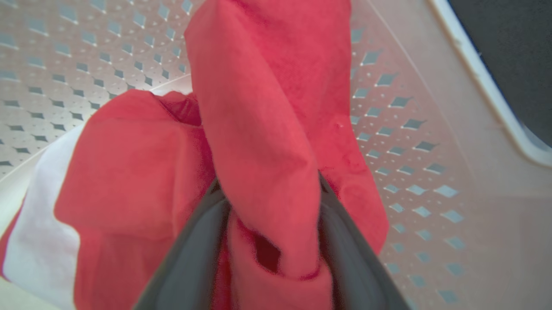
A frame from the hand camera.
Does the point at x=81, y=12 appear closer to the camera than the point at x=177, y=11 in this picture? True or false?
True.
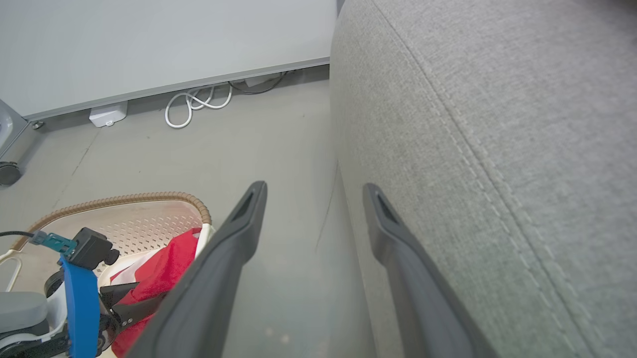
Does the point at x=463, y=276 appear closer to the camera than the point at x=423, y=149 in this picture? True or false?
True.
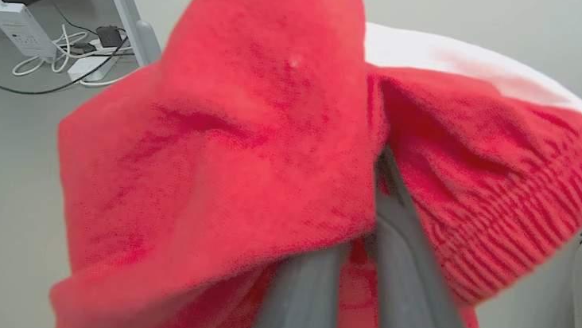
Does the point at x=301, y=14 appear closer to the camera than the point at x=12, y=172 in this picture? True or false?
True.
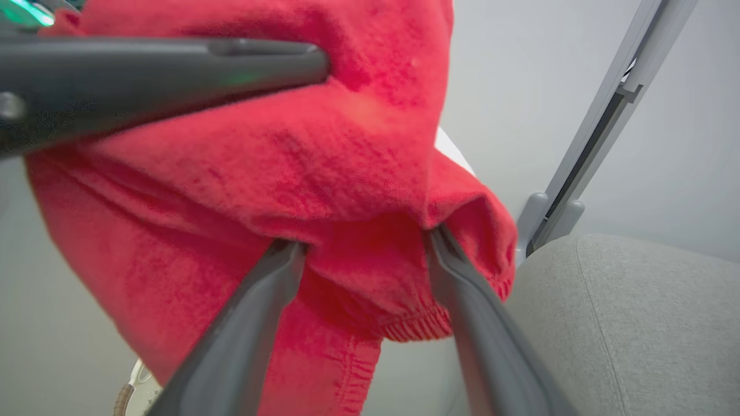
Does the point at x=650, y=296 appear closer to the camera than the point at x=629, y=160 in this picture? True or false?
True.
